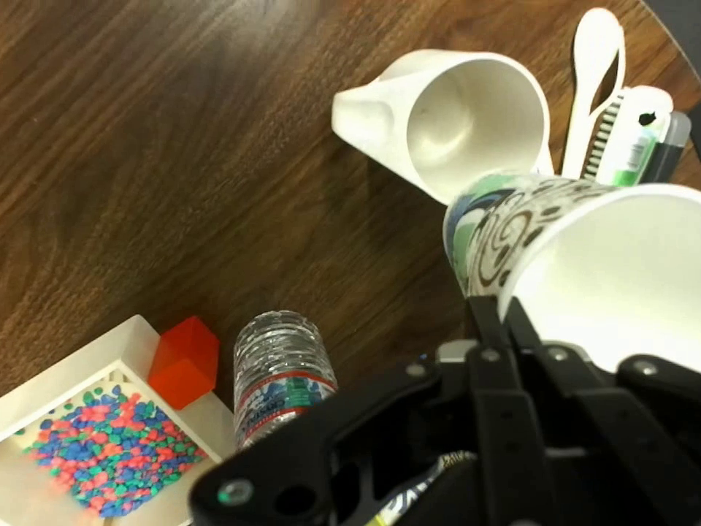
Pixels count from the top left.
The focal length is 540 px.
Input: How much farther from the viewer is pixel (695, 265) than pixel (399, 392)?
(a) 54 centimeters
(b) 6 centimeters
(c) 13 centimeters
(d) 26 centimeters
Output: b
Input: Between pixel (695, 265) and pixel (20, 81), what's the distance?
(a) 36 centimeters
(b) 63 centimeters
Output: a
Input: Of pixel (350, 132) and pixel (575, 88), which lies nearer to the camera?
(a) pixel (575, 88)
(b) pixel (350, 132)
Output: b
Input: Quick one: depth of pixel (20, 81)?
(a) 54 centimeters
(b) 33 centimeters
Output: b
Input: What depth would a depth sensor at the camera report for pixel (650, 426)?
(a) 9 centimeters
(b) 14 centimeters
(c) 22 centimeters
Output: a
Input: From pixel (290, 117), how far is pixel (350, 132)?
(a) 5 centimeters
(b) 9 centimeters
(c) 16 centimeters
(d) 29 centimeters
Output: b
